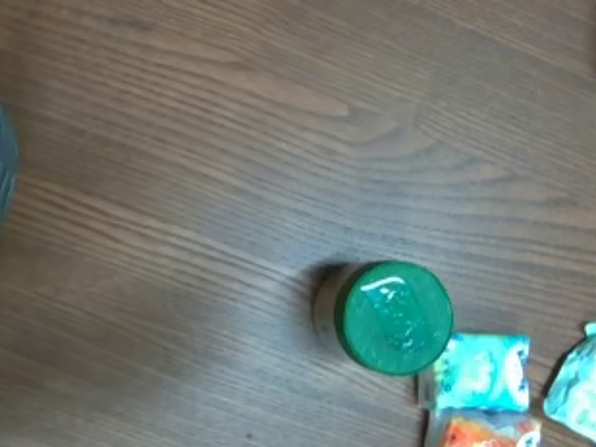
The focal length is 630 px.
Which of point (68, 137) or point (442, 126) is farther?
point (442, 126)

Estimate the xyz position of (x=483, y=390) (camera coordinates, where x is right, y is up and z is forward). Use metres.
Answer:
(0.123, -0.111, 0.412)

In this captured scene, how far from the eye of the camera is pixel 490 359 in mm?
416

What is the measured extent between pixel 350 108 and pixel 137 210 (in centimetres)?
16.3

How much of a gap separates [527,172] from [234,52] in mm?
229

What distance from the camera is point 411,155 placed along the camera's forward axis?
45.3 cm

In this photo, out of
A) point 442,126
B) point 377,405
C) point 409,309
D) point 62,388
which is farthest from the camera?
point 442,126

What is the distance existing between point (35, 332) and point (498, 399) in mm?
307

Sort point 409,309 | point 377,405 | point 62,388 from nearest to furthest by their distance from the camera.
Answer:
point 409,309 < point 62,388 < point 377,405

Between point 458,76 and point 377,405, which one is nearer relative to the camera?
point 377,405

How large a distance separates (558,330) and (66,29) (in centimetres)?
40.4

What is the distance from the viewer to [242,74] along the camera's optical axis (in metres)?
0.44

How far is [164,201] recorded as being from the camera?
0.42m

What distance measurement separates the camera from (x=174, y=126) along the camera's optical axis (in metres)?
0.42

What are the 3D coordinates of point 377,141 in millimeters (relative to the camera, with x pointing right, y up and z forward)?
(56, 57, 449)

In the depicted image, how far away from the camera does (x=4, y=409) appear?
389 millimetres

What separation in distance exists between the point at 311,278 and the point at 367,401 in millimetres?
94

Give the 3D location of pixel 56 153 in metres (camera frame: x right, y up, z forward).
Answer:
(-0.158, 0.046, 0.410)

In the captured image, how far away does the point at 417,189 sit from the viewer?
0.45 m

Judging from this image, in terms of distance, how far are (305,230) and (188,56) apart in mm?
142

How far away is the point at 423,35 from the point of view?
46.3 cm

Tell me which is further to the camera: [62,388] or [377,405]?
[377,405]

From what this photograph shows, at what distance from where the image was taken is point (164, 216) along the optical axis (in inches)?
16.46
